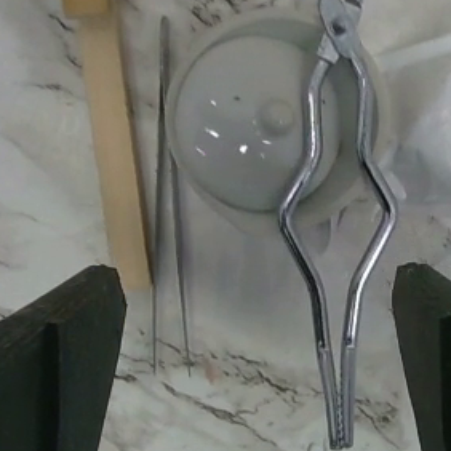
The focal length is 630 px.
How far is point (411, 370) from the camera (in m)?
0.137
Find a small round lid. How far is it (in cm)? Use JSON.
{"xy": [239, 120], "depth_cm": 17.9}
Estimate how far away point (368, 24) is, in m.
0.201
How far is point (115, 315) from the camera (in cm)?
14.2
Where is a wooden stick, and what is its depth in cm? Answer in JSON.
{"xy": [117, 144], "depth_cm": 20.2}
